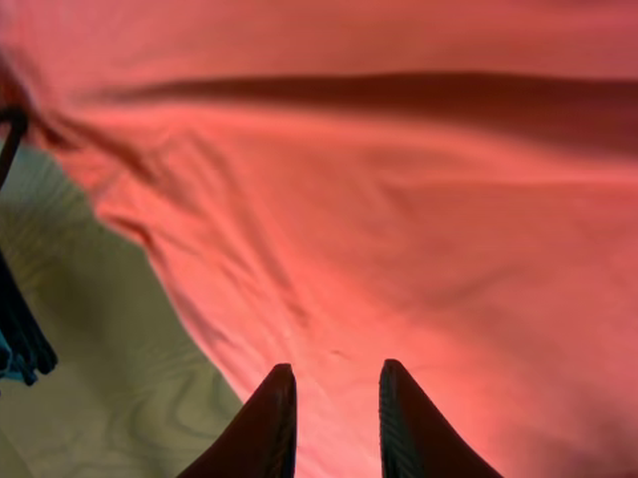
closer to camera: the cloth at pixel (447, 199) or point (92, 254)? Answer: The cloth at pixel (447, 199).
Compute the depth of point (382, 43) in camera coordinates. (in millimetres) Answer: Approximately 207 millimetres.
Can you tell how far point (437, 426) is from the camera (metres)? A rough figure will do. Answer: Approximately 0.07 metres.
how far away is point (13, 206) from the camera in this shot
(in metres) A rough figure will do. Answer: Approximately 0.50 metres.
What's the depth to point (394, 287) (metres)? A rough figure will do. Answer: Approximately 0.25 metres.
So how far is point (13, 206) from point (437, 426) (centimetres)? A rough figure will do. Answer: Approximately 57 centimetres.
